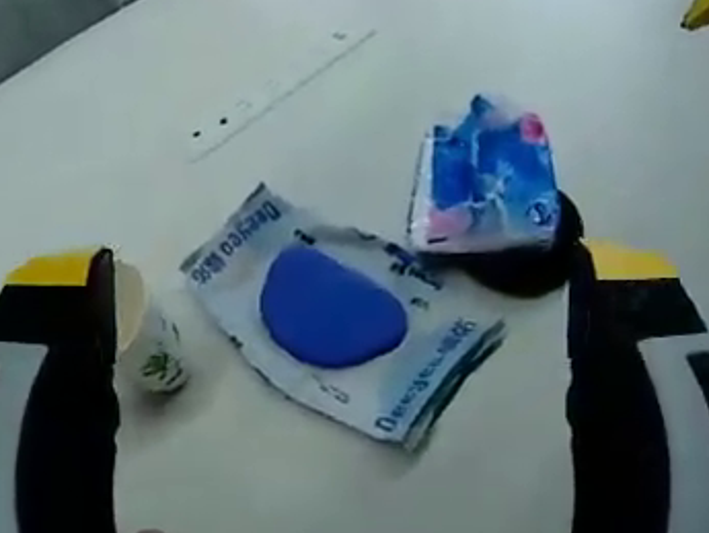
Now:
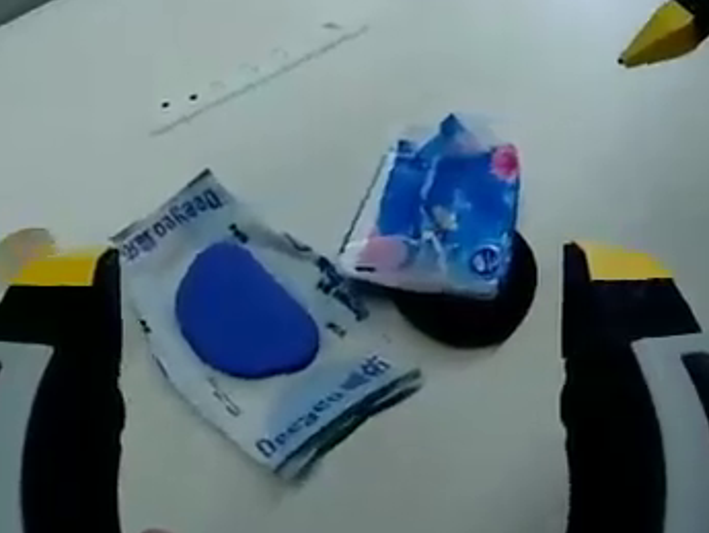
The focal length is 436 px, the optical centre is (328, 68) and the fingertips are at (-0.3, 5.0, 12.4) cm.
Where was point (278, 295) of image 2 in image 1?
[358, 284]
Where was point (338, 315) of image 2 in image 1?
[418, 290]
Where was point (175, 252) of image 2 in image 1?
[247, 266]
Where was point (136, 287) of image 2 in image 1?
[216, 305]
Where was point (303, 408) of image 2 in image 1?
[409, 379]
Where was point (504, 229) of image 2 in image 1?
[547, 185]
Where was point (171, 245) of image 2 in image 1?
[241, 261]
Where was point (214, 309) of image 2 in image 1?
[300, 310]
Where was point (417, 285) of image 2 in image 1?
[485, 246]
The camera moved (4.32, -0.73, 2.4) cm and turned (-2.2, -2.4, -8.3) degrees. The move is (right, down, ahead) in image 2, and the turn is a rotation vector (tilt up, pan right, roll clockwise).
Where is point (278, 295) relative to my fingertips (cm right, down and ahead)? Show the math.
Match in image 1: (358, 284)
Lens distortion: too large to triangulate
Depth ≈ 25.4 cm
Right of the camera ≈ -3.2 cm
Down from the camera ≈ 14.7 cm
Offset = (right, down, depth) - fingertips = (-3.2, 14.7, 25.4) - (-0.3, 5.0, 12.4) = (-2.9, 9.7, 13.0) cm
Is that point where the fingertips would close? no
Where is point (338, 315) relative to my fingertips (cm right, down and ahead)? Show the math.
Match in image 1: (418, 290)
Lens distortion: too large to triangulate
Depth ≈ 23.7 cm
Right of the camera ≈ 0.6 cm
Down from the camera ≈ 15.2 cm
Offset = (right, down, depth) - fingertips = (0.6, 15.2, 23.7) - (-0.3, 5.0, 12.4) = (0.9, 10.2, 11.3) cm
Is that point where the fingertips would close? no
